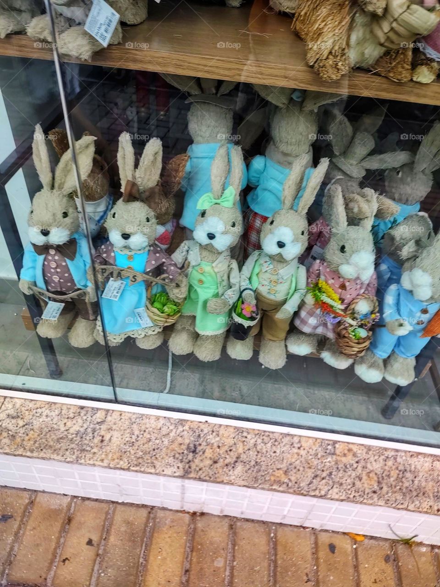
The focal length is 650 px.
The camera sees the stuffed bunny rabbit located at (x=59, y=244) at a depth of 102 centimeters.
The camera sees the wicker basket located at (x=345, y=335) at a depth of 106 centimeters.
The distance from the spot at pixel (x=387, y=252) to the wicker basket located at (x=345, y=335) is 15 centimeters.
The depth of the brown bow tie located at (x=58, y=249) is 103 centimeters.
Checking the spot at pixel (x=157, y=150) against the spot at pixel (x=32, y=380), the farther from the camera turns out to be the spot at pixel (x=32, y=380).
From where the picture was taken, the green bow tie located at (x=221, y=201) is about 100 centimeters away.
The spot at pixel (x=299, y=283) has a depth from the camera of 106 centimeters.
